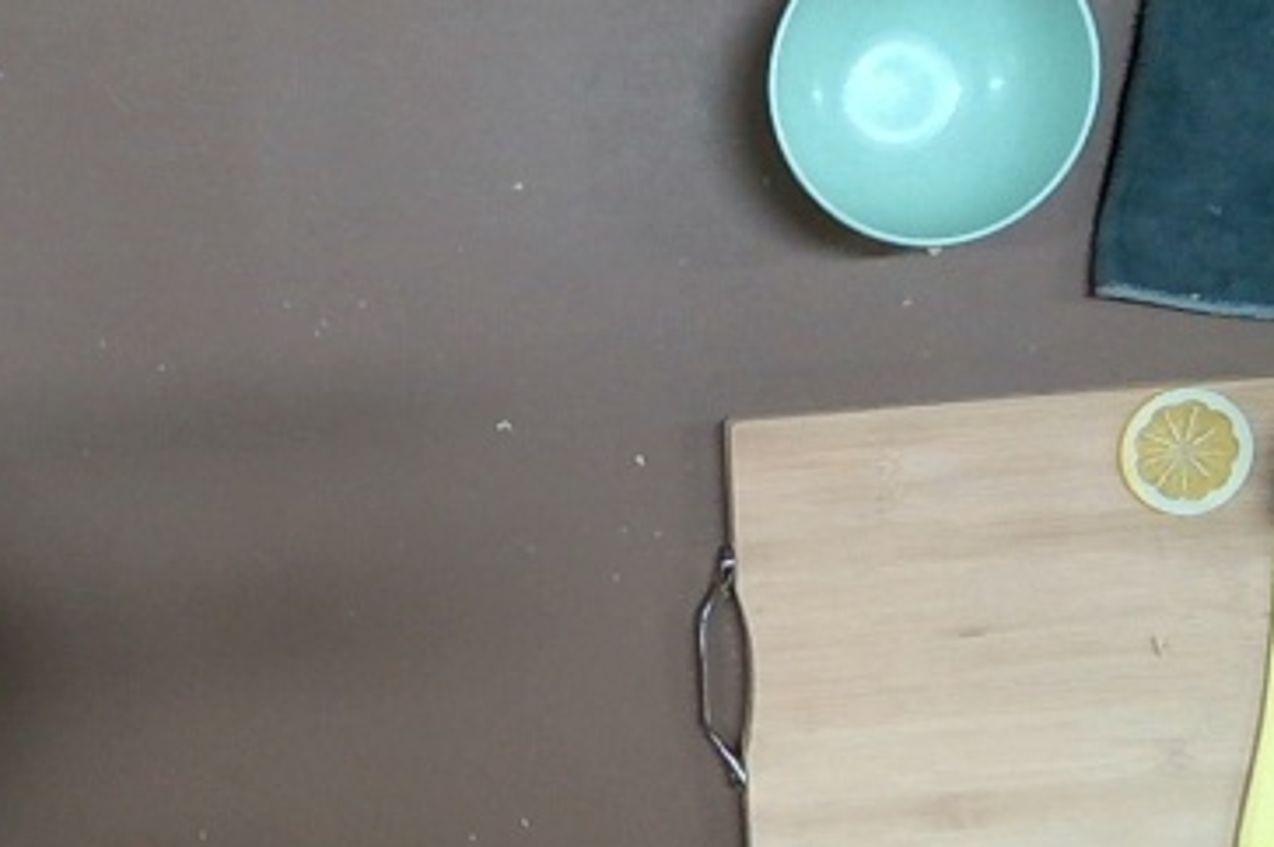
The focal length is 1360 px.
Would a finger opening of 30 mm be too small for the lemon slice @ (1191, 446)?
=> Yep
State which way the lemon slice @ (1191, 446) must move sideways for it to be horizontally centred in the photo.
=> left
The lemon slice @ (1191, 446) remains still. In the picture, must the wooden cutting board @ (1002, 656) travel down or up to get to it?
=> up
